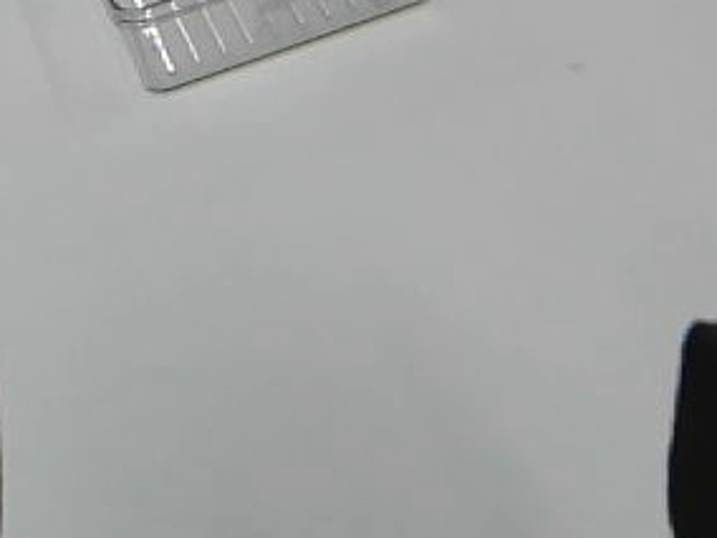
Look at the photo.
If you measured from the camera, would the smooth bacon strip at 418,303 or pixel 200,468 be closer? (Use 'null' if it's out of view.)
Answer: null
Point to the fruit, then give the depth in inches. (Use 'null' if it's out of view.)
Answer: null
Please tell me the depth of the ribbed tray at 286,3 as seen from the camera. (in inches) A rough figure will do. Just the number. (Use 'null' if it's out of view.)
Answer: 18
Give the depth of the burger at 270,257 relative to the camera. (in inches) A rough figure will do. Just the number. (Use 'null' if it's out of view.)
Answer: null
